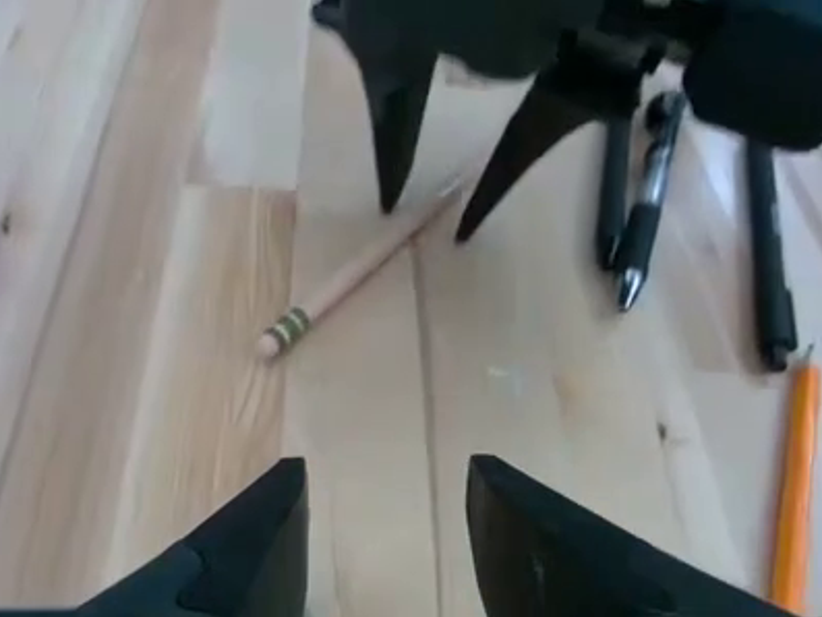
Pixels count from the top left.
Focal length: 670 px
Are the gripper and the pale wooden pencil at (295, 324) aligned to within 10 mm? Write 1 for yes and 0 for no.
0
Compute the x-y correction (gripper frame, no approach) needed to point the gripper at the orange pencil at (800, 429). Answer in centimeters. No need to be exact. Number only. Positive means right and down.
14, 4
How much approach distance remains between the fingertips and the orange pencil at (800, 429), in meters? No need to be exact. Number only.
0.10
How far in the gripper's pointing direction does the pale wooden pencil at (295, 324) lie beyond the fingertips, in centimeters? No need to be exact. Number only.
12
